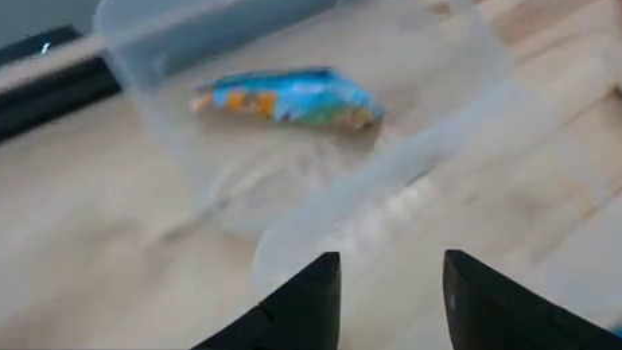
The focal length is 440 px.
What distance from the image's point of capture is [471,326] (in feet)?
0.26

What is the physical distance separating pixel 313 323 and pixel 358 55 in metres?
0.28

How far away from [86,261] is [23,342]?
0.05 metres

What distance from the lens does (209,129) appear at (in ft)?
0.97

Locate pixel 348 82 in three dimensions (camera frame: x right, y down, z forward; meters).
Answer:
(0.024, -0.057, 0.275)

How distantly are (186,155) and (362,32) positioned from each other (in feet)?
0.53

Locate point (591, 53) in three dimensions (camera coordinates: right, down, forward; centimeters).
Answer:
(25.2, -11.0, 37.1)

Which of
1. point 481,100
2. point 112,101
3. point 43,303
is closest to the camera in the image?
point 43,303

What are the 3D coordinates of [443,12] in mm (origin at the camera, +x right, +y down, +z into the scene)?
(111, -135, 358)

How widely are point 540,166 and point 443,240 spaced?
107 mm

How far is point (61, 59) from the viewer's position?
0.28 meters

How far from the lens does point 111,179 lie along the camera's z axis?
0.28m

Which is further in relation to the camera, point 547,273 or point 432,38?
point 432,38

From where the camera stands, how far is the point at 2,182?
270mm

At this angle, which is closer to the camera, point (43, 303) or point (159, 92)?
point (43, 303)

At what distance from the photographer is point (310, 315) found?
72 mm

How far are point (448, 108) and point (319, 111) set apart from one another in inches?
4.59

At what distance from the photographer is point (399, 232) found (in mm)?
294

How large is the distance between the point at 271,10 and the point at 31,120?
159 mm

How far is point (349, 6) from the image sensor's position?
1.113 feet

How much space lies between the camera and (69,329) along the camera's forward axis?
0.822ft

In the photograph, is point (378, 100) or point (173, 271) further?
point (378, 100)

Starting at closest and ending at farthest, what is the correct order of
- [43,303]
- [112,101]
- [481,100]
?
[43,303] < [112,101] < [481,100]
